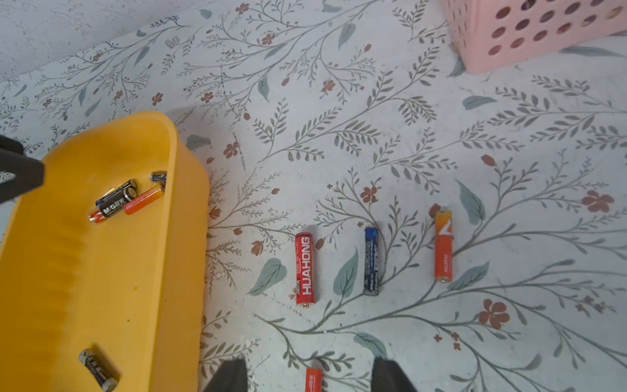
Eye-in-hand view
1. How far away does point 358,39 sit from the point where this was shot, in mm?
319 millimeters.
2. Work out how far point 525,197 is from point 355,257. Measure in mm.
117 millimeters.
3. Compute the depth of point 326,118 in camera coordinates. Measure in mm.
294 millimeters.
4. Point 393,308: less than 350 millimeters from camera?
Yes.
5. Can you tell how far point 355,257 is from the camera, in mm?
235 millimeters.
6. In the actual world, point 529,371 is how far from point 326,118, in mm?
219 millimeters.
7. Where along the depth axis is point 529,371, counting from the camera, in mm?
180 millimeters.
